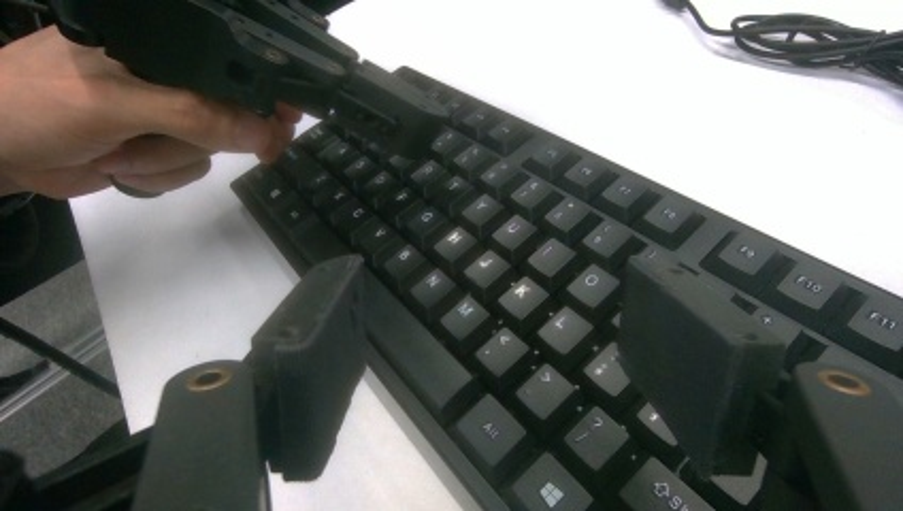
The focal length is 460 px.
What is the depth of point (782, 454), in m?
0.062
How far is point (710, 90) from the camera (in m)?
0.238
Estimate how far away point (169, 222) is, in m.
0.271
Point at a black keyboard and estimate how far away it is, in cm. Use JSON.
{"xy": [497, 228], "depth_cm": 18.7}
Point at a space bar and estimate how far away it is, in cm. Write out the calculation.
Position in the image: (431, 369)
Opposite edges: (393, 365), (427, 333)
Apparent size = sqrt((427 - 393)^2 + (365 - 333)^2) = 47 px
Actual size ≈ 1.6 cm
Depth = focal length * actual size / apparent size = 460 * 1.6 / 47 = 15.7 cm
